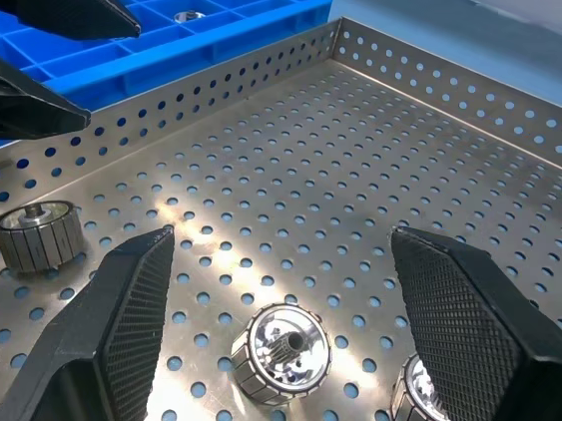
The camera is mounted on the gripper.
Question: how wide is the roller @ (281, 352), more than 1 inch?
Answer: Yes

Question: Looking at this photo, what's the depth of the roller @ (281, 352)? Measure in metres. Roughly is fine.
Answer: 0.16 metres

